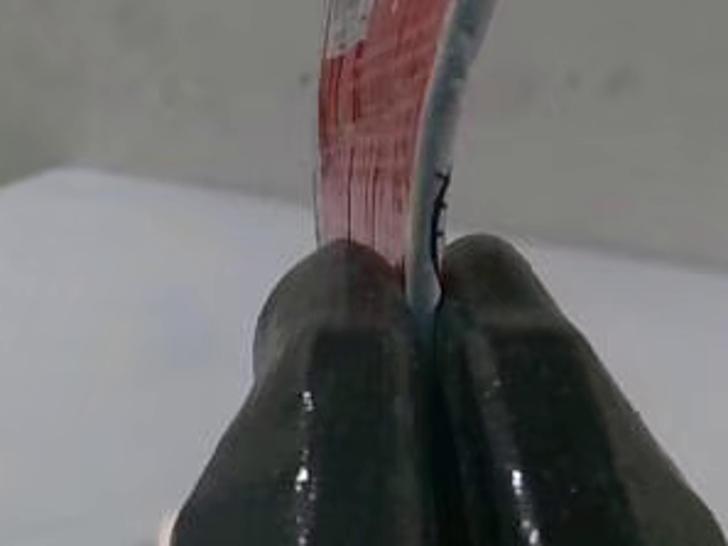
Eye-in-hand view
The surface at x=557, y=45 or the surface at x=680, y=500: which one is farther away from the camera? the surface at x=557, y=45
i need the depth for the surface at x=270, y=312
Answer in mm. 85 mm
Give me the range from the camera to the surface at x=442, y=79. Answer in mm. 79 mm
